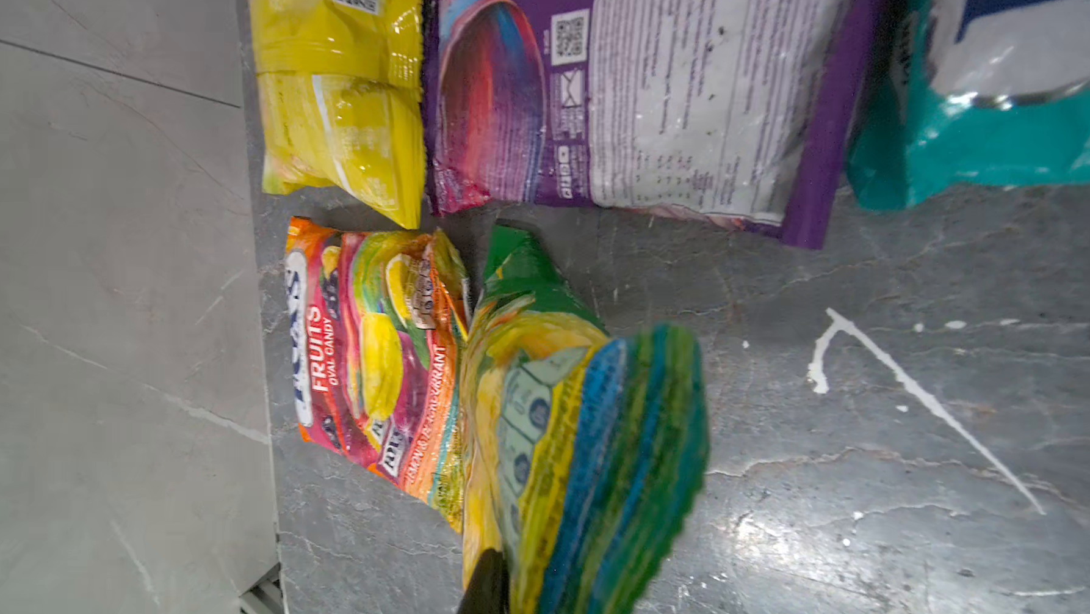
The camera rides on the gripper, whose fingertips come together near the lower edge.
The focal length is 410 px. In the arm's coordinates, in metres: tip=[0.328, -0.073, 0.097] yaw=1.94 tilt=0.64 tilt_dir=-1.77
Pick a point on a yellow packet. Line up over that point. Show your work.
Yellow packet: at (335, 44)
Where the gripper would land: (626, 445)
Offset right in the image ≈ -0.100 m
Offset up in the image ≈ 0.146 m
Image right, in the arm's axes = (cos(yaw), sin(yaw)) = (cos(1.94), sin(1.94)) = (-0.361, 0.933)
Image up, in the arm's axes = (-sin(yaw), cos(yaw)) = (-0.933, -0.361)
Move = offset right · image right + offset up · image up = -0.100 · (-0.361, 0.933) + 0.146 · (-0.933, -0.361) = (-0.100, -0.146) m
Target = tip + move = (0.328, -0.073) + (-0.100, -0.146) = (0.228, -0.219) m
Length of the move = √((-0.100)² + (-0.146)²) = 0.177 m
Lined up to begin with (within 0.02 m)? 0.177 ≥ 0.02, so no
